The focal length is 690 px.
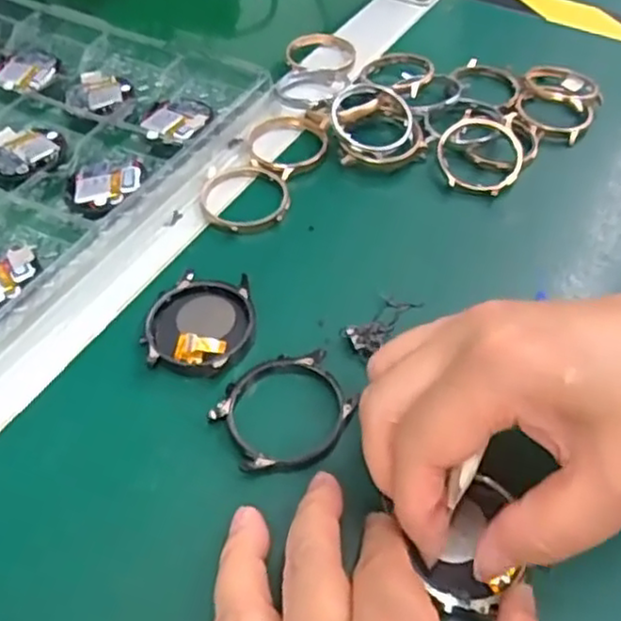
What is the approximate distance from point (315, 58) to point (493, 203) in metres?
0.179

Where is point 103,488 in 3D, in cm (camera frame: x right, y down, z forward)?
(-7.3, 6.2, 25.8)

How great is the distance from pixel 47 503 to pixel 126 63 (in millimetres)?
292

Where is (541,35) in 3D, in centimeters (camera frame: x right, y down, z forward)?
(17.7, -21.1, 49.8)

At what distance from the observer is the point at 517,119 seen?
39.5 cm

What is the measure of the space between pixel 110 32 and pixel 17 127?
0.279 ft

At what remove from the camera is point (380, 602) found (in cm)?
18.3

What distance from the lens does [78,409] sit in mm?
281

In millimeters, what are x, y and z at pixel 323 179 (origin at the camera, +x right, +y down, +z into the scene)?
(8, -73, 370)

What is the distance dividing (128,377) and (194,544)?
0.078 metres

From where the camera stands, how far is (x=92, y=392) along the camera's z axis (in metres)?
0.287

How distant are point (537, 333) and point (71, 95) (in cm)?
33.1

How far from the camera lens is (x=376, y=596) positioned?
18.6 cm

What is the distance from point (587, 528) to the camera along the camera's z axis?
0.197 metres

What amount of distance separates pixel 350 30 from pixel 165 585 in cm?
41.1

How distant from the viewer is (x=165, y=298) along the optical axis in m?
0.309

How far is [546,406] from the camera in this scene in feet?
0.649

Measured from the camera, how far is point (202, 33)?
2.329ft
